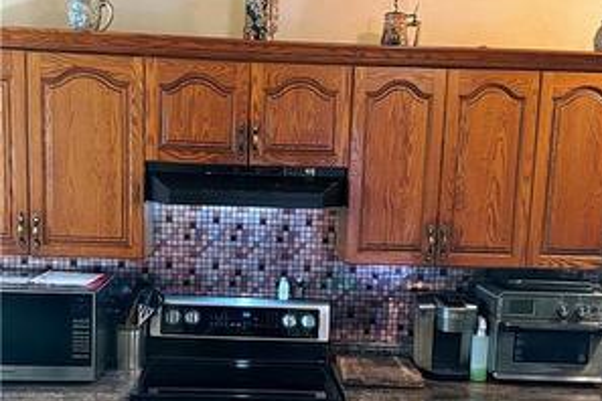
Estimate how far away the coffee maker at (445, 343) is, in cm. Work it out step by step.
Endpoints: (445, 296), (445, 378)
Actual span ~ 30.9 cm
Apparent span = 378 - 296 = 82 px
Focal length ~ 820 px
Distance from the camera = focal length * actual span / apparent span = 820 * 30.9 / 82 = 309.0 cm
